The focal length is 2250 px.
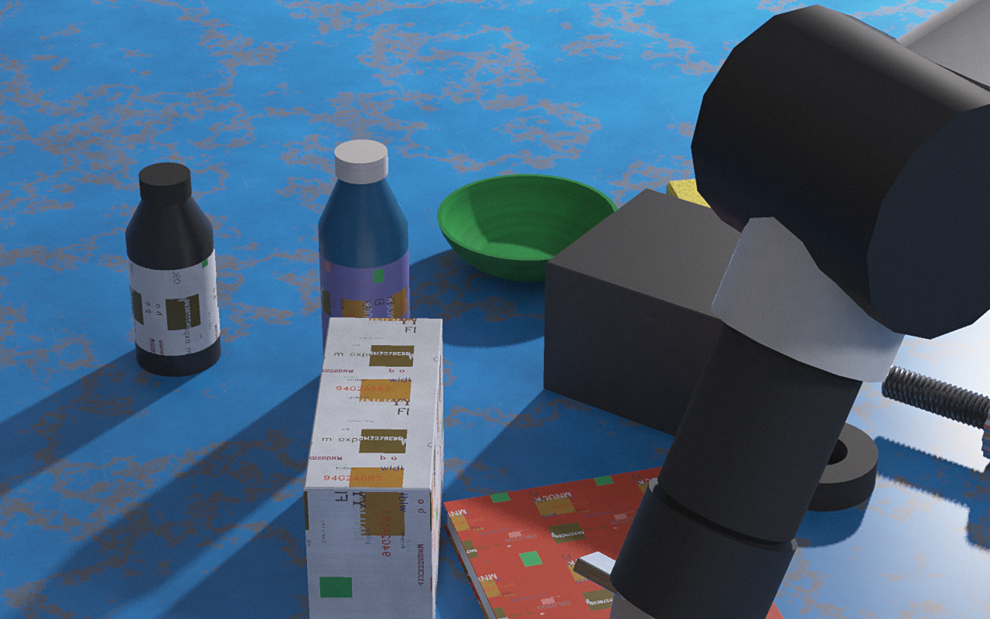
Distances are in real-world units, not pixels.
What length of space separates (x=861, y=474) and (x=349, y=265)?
1.013 feet

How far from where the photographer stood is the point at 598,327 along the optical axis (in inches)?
50.73

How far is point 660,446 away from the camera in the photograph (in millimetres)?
1283

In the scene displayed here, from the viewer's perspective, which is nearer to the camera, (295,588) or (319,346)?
(295,588)

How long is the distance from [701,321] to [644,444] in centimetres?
8.6

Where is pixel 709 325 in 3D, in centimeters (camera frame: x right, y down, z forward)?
(11.9, 0.9, 124.1)

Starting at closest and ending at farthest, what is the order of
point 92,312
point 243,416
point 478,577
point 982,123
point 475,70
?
point 982,123
point 478,577
point 243,416
point 92,312
point 475,70

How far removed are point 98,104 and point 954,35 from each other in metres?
0.979

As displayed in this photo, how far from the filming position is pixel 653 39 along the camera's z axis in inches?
69.94

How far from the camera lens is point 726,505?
0.819 meters

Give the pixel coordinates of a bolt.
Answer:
[940,400]

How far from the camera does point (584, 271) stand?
1280 mm

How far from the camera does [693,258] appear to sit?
1.295 metres

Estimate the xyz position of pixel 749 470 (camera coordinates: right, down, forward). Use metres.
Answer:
(0.092, 0.059, 0.815)

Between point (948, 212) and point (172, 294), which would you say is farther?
point (172, 294)

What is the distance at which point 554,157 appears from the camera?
1598 millimetres

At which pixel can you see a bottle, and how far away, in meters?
[172, 276], 1.310 meters

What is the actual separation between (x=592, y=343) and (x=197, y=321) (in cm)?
23.6

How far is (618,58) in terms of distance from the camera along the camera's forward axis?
1745 mm
